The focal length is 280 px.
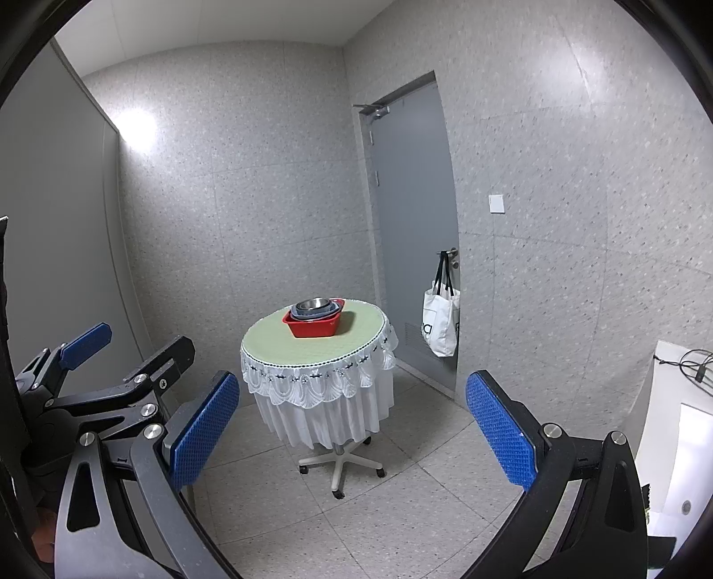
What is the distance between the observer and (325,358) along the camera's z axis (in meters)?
0.853

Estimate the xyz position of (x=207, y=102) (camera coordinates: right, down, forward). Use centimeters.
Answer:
(-94.6, -125.3, 125.9)

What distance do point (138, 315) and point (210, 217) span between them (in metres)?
0.764

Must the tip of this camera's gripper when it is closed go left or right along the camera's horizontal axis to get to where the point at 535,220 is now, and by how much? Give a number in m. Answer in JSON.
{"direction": "right", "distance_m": 0.765}

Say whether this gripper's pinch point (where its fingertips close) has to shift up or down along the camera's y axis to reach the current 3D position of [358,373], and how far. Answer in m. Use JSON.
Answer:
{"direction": "down", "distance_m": 0.214}

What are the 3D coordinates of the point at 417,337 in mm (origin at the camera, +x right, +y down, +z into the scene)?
(474, 304, 2030)

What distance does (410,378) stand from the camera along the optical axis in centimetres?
206.7

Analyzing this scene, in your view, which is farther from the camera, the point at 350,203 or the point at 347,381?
the point at 350,203

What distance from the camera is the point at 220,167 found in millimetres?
1457

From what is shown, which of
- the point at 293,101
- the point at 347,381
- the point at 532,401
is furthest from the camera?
the point at 293,101

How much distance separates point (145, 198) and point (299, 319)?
1.305 meters

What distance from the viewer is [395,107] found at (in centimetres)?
151.1

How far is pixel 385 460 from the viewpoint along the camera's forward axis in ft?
4.298

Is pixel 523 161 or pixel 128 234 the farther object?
pixel 128 234

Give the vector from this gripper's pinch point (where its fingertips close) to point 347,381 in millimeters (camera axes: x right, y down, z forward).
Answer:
(-24, 229, 722)

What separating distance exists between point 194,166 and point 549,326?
212.5 centimetres

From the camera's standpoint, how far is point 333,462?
1.321 m

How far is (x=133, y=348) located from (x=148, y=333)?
1.225ft

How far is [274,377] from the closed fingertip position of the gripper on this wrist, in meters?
0.779

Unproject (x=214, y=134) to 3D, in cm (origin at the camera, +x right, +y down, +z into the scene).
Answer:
(-89.0, -103.3, 136.3)

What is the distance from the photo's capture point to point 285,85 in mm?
1471

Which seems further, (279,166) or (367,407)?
(279,166)

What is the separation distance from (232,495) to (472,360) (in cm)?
157.7

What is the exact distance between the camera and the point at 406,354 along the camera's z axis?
2205mm

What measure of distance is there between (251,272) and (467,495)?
1.806m

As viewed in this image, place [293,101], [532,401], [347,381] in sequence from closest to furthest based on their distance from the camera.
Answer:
[347,381], [532,401], [293,101]

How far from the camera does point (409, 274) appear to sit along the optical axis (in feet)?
6.297
